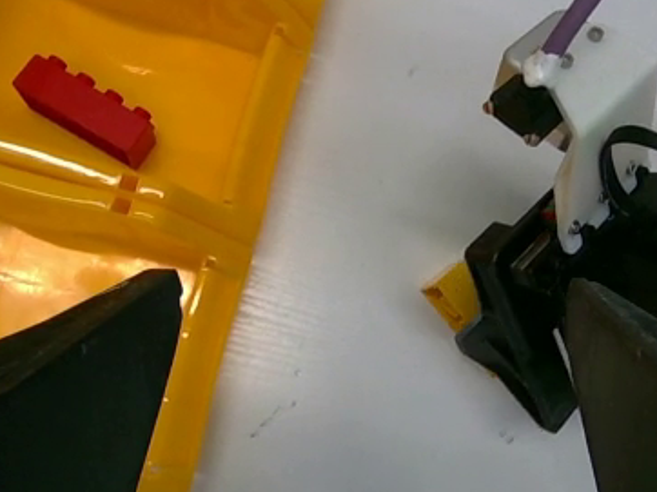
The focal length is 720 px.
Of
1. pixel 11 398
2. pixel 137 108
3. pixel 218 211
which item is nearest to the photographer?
pixel 11 398

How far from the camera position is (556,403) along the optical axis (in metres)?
0.302

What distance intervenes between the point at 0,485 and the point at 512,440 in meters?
0.334

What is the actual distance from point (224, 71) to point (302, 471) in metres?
0.216

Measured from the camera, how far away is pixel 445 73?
41.5 centimetres

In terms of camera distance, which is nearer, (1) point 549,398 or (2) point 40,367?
(2) point 40,367

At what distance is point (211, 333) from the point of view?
1.114 ft

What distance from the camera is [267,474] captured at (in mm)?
367

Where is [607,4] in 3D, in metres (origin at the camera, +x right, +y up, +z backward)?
(0.180, 0.156, -0.438)

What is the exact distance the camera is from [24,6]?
38.9 centimetres

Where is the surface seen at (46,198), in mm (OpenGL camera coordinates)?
(-116, 20, -305)

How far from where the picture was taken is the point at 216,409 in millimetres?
369

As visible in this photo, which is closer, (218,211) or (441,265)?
(218,211)

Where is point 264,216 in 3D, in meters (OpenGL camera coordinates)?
(-0.034, 0.016, -0.388)

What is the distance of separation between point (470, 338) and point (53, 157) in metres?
0.205

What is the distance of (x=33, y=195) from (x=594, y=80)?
0.226 metres

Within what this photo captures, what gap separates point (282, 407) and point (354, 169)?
0.133 metres

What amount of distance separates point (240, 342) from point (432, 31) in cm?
21.2

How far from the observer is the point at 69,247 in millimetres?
370

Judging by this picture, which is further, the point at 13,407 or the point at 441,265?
the point at 441,265

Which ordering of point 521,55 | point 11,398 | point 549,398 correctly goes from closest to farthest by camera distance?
1. point 11,398
2. point 521,55
3. point 549,398

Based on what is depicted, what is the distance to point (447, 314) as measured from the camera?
38.4cm

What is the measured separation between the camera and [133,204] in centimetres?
30.4
